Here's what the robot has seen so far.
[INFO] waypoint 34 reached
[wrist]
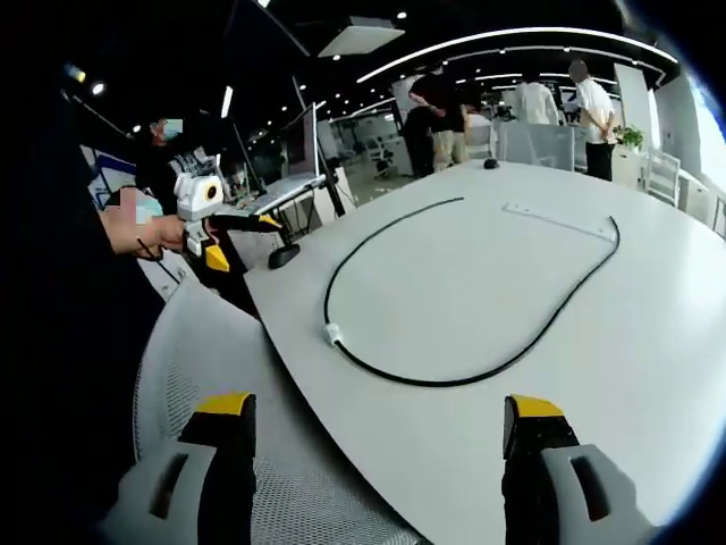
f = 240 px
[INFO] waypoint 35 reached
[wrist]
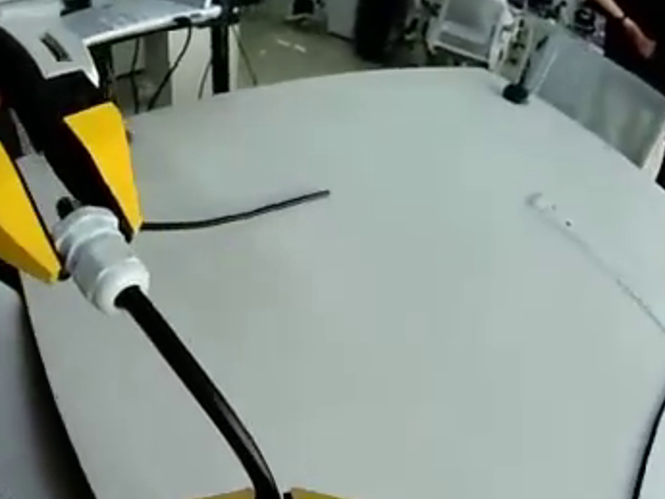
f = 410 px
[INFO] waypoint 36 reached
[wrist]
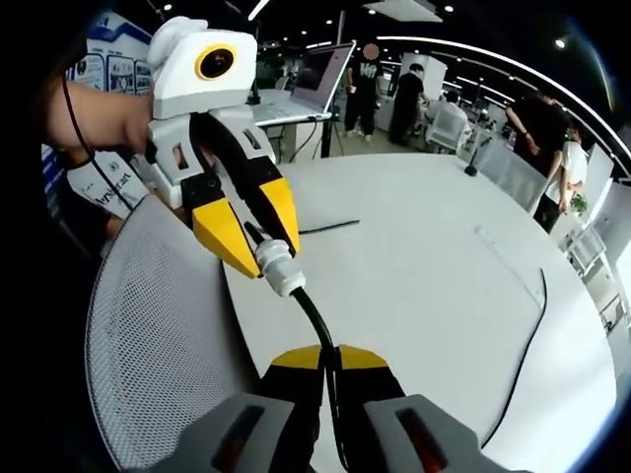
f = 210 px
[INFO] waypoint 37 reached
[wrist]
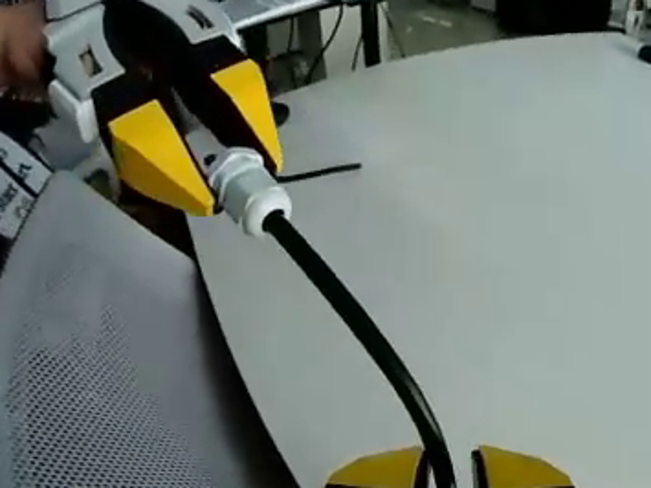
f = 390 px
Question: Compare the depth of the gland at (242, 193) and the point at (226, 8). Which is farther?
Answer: The point at (226, 8), it's more distant.

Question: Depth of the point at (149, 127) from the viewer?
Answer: Depth: 11.2 centimeters.

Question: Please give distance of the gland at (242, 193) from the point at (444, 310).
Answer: Best guess: 21.5 centimeters.

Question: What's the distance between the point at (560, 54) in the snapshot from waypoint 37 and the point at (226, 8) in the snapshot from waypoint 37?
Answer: Around 67.4 centimeters.

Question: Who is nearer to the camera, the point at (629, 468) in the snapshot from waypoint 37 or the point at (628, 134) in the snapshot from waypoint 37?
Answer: The point at (629, 468) in the snapshot from waypoint 37, it seems.

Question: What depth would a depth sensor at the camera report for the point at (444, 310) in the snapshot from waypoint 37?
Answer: Looks like 28.0 centimeters.

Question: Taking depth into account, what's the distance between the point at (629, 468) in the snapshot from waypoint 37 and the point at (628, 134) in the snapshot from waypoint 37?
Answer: I'd say 46.0 centimeters.

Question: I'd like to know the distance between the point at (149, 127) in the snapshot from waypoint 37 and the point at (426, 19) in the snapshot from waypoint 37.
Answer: Estimated: 415.0 centimeters.

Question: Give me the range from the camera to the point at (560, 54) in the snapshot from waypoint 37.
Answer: Roughly 63.4 centimeters.

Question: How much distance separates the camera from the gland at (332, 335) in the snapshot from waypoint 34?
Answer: Somewhere near 31.7 centimeters.

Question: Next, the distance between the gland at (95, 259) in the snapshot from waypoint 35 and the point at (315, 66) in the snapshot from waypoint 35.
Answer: About 343.9 centimeters.

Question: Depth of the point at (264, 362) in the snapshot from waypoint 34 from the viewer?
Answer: Maybe 33.1 centimeters.

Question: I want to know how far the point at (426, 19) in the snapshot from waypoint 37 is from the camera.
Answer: The depth is 343.7 centimeters.

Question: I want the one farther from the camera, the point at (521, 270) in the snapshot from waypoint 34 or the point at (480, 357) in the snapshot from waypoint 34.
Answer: The point at (521, 270) in the snapshot from waypoint 34, I'd say.

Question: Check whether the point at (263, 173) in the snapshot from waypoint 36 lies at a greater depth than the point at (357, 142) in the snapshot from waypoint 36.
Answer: no

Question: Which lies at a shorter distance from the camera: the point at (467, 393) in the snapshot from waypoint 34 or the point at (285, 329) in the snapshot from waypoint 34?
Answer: The point at (467, 393) in the snapshot from waypoint 34.

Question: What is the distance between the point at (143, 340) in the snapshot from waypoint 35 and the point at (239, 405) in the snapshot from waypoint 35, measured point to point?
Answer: I'd say 9.0 centimeters.

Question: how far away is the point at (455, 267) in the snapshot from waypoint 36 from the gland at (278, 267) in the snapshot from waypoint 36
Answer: 38.4 centimeters or so.

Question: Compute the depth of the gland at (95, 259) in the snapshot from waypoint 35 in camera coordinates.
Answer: Roughly 9.3 centimeters from the viewpoint.

